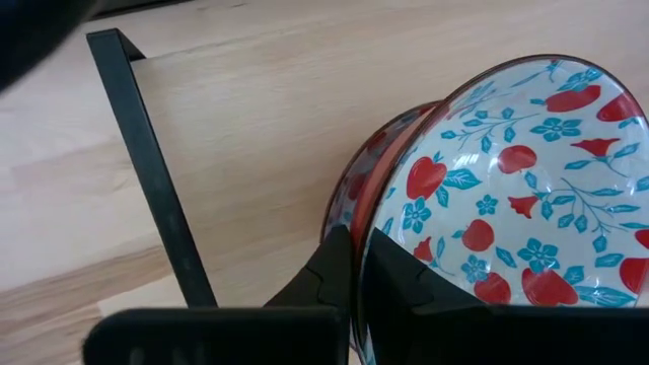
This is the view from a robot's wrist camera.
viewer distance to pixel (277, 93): 0.158 meters
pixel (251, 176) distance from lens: 0.161 meters
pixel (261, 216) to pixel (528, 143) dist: 0.126 meters
